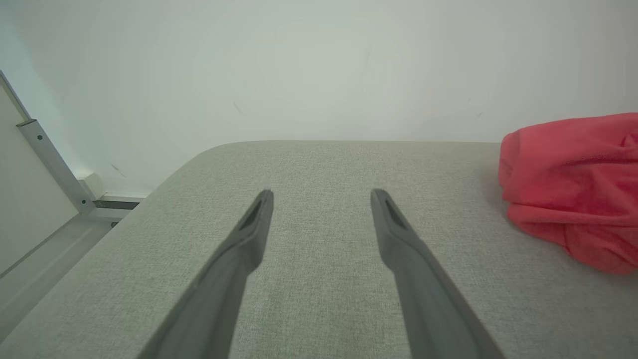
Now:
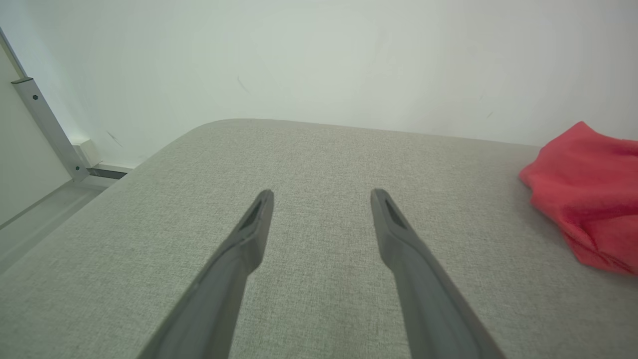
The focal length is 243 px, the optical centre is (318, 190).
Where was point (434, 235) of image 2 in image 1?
[429, 240]
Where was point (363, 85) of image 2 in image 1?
[353, 99]
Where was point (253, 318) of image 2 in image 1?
[270, 333]
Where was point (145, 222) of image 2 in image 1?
[161, 251]
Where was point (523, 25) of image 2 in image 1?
[498, 31]
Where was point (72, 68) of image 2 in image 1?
[73, 106]
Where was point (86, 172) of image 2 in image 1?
[92, 205]
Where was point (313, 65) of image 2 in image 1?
[303, 85]
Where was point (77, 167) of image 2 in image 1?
[83, 201]
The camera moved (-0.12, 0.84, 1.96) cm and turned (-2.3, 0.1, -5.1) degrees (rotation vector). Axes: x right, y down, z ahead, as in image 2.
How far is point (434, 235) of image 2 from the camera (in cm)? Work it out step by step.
Same point in image 1: (429, 240)
Lens distortion: small
Without the rotation = (429, 240) rotated by (2.3, -0.1, 5.1) degrees = (423, 239)
Disparity in x = 423 - 434 = -11 px
Pixels from centre = 423 - 318 = 105 px
Depth = (focal length · move right - pixels from centre · move ahead) / disparity = (243 · (-0.12) - 105 · 1.96) / (-11) = (-29.16 - 205.8) / (-11) = -234.96 / (-11) = 21.4 cm
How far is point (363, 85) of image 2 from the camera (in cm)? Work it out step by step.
Same point in image 1: (353, 99)
Lens distortion: small
Without the rotation = (353, 99) rotated by (2.3, -0.1, 5.1) degrees = (362, 91)
Disparity in y = 91 - 85 = 6 px, too small to triangulate
Depth ≈ 53.7 cm
